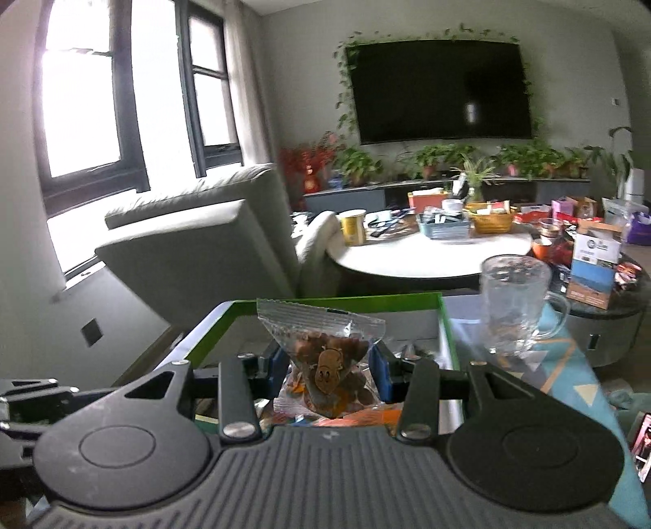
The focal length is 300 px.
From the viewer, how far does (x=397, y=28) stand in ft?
6.52

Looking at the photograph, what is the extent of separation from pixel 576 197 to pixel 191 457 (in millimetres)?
3149

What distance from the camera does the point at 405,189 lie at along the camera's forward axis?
2416 mm

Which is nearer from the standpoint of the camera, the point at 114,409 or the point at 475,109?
the point at 114,409

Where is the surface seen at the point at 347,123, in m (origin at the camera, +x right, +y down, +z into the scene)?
(0.165, -1.299, 2.456)

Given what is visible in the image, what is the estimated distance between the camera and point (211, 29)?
1.86 meters

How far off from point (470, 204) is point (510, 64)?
2.03 meters

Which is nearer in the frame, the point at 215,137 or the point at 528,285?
the point at 528,285

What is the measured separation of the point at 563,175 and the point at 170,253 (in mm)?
2955

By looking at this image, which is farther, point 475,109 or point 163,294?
point 475,109

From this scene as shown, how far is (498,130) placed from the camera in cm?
217.0

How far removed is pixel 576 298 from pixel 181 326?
1323 mm

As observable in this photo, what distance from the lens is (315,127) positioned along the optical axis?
8.296ft

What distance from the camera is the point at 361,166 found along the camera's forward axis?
2407 mm

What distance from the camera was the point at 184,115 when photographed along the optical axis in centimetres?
172.7

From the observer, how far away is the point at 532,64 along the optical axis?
1.81 metres

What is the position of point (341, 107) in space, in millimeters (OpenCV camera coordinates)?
(115, -1445, 2408)
